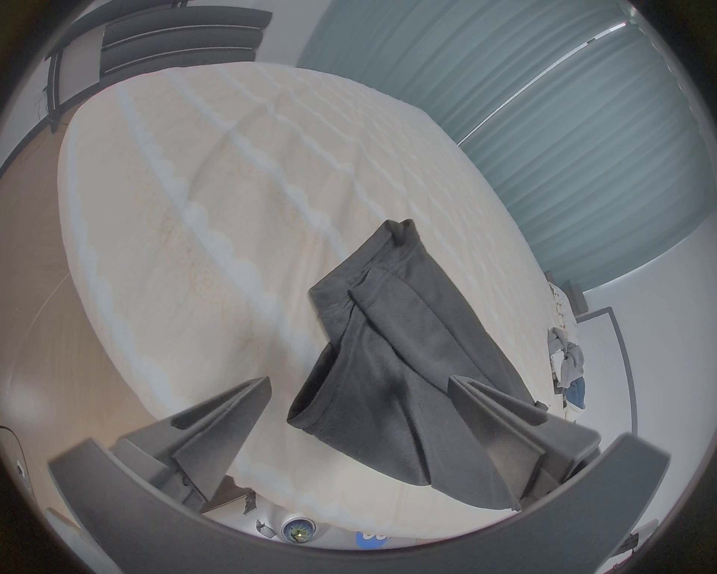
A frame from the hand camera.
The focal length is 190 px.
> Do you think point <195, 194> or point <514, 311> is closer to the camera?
point <195, 194>
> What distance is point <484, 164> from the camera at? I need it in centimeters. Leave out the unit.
108.6
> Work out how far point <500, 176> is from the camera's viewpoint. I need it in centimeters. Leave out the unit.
107.4
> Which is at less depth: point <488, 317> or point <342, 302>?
point <342, 302>
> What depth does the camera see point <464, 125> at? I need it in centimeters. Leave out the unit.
98.0
